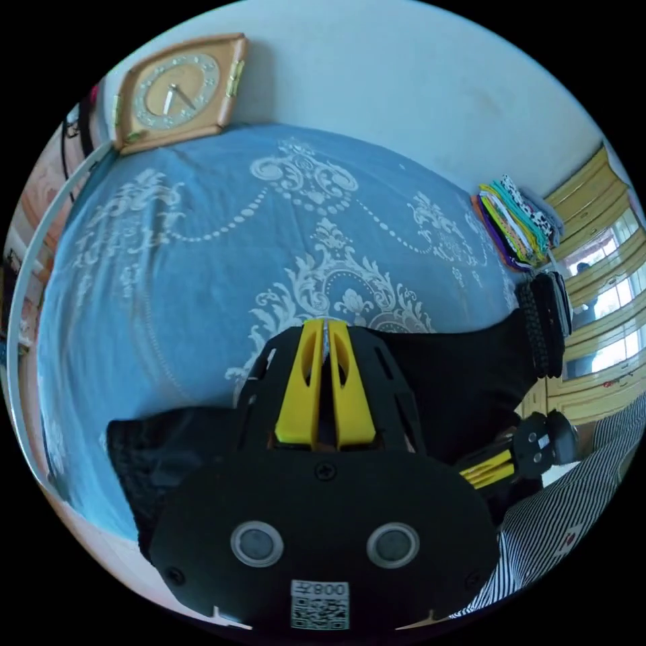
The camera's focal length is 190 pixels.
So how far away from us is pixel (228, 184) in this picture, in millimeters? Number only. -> 361
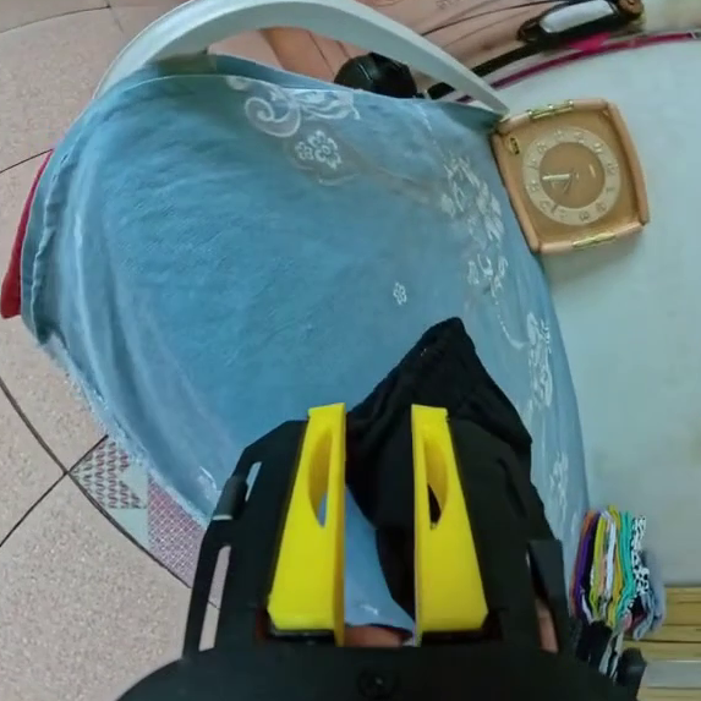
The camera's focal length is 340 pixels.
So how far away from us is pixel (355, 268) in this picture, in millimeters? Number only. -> 440
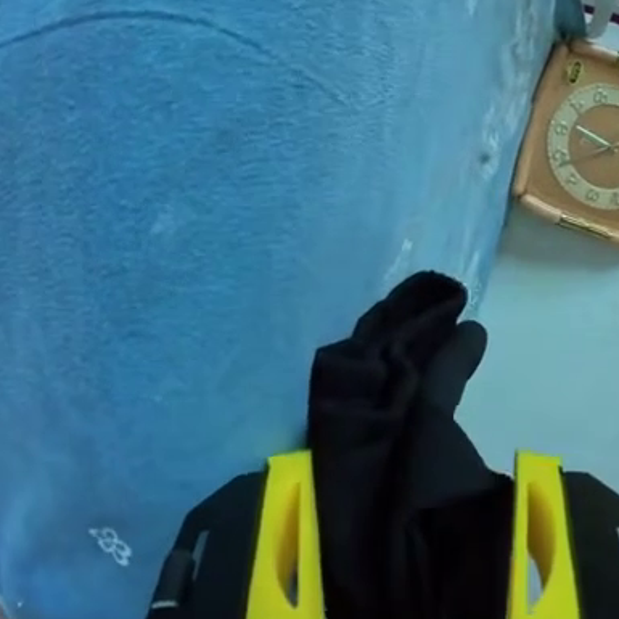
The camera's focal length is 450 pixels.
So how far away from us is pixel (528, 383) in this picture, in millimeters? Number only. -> 1555
